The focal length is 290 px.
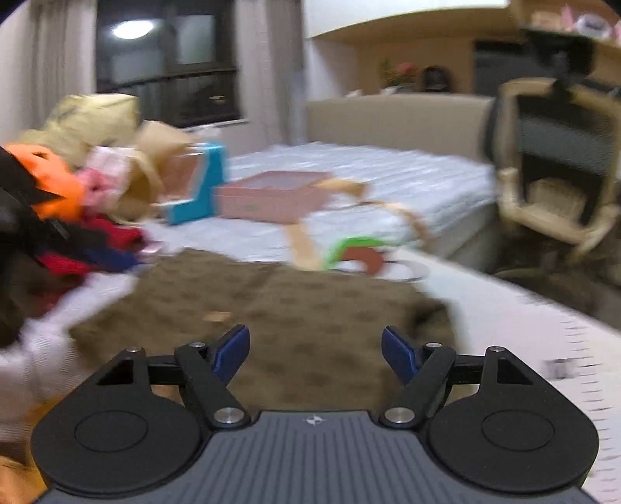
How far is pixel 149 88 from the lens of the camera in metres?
1.815

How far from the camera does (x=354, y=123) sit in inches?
61.90

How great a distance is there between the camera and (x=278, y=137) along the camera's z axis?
257.5 cm

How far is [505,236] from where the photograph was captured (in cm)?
87.5

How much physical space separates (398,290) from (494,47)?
6.001 feet

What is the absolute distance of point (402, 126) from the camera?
1362 mm

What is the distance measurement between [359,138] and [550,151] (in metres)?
1.112

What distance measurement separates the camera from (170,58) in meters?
1.785

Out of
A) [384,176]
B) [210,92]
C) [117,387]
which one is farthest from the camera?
[210,92]

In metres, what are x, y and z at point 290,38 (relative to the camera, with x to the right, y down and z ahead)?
(-0.221, -2.166, 2.164)

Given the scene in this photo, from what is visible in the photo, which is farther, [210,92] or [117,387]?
[210,92]

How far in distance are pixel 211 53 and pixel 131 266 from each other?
8.253 ft

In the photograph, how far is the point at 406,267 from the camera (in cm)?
33.3

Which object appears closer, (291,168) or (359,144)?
(291,168)

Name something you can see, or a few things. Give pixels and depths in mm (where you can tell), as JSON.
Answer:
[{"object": "bed", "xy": [388, 175], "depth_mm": 841}, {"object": "brown garment", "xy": [311, 310]}]

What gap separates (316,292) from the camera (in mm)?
248

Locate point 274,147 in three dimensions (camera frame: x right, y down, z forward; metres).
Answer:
(-0.211, -0.633, 1.495)

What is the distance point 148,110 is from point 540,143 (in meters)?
2.623
